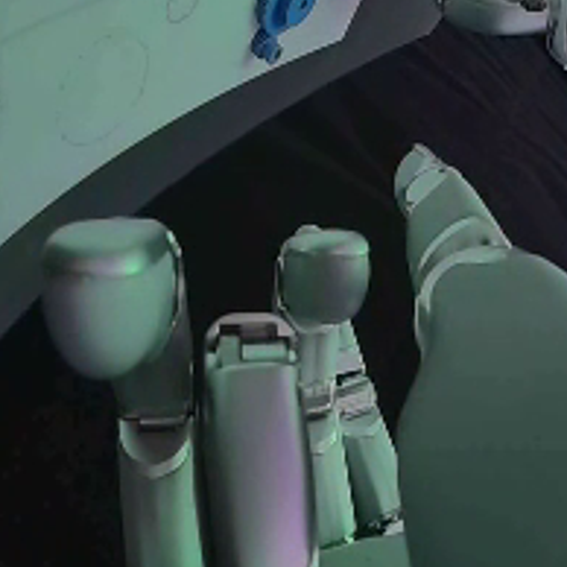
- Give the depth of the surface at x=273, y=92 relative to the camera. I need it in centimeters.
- Approximately 42.9 centimeters.
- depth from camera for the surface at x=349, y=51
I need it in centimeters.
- Approximately 50.3 centimeters.
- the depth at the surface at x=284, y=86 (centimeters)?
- Approximately 44.0 centimeters.
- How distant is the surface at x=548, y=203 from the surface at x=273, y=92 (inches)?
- Approximately 56.3 inches.
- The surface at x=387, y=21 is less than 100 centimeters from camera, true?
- Yes.
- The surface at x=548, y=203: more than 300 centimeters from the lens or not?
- No.
